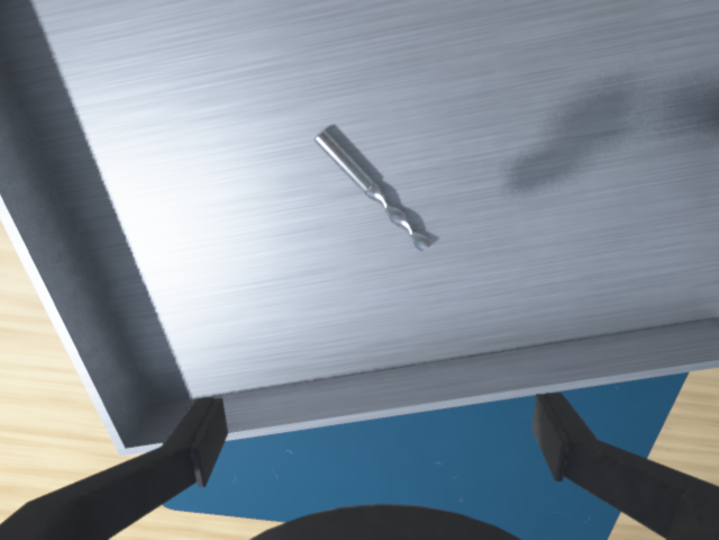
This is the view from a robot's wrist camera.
Report the depth value at the tray at 466,120.
A) 7.3 inches B) 3.7 inches C) 14.5 inches D) 1.9 inches
Answer: A
Checking: how far is the surface at 560,516 from my camera right now?
A) 10.6 inches B) 34.6 inches C) 19.2 inches D) 5.9 inches
Answer: A
What's the spatial distance between the surface at 618,39 and the tray at 466,120?
A) 2.5 inches B) 1.7 inches
Answer: A
